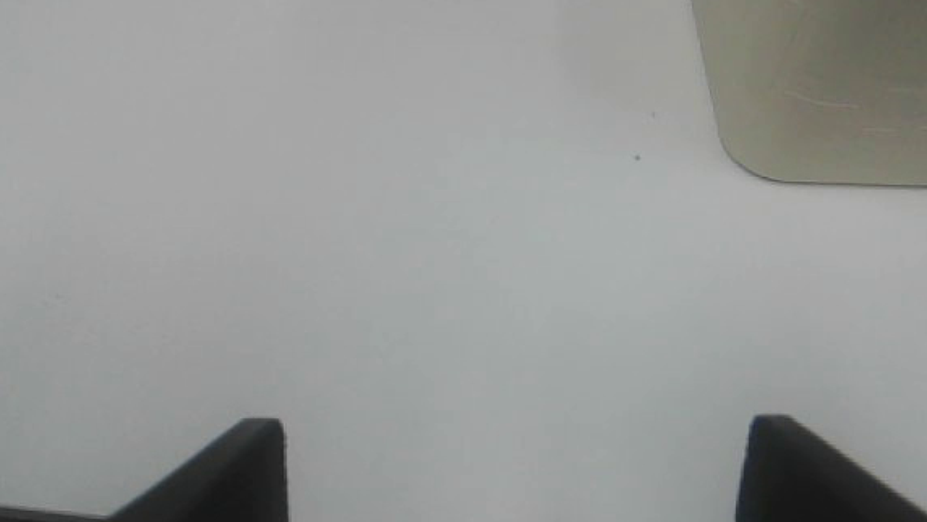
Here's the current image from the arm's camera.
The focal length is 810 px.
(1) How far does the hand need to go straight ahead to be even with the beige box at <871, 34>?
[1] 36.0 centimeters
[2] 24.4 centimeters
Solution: [2] 24.4 centimeters
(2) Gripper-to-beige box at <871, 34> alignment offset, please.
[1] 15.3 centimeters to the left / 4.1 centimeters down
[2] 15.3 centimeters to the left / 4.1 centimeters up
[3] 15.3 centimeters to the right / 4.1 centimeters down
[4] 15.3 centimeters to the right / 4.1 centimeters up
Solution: [4] 15.3 centimeters to the right / 4.1 centimeters up
